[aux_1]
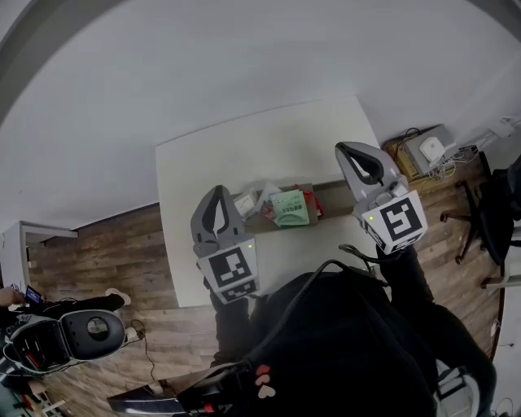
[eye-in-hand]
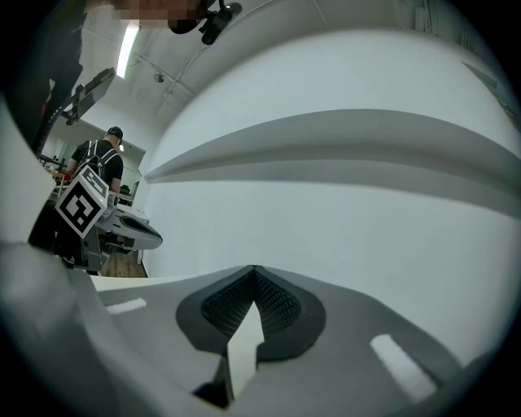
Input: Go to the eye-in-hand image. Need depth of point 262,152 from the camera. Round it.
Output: approximately 60 cm
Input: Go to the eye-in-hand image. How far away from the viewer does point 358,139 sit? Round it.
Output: approximately 33 cm
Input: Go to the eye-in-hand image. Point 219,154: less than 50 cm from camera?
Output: no
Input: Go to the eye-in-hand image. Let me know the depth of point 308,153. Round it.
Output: approximately 47 cm
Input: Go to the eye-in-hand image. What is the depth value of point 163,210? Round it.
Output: approximately 119 cm
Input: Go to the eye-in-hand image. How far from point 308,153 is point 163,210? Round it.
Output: approximately 149 cm
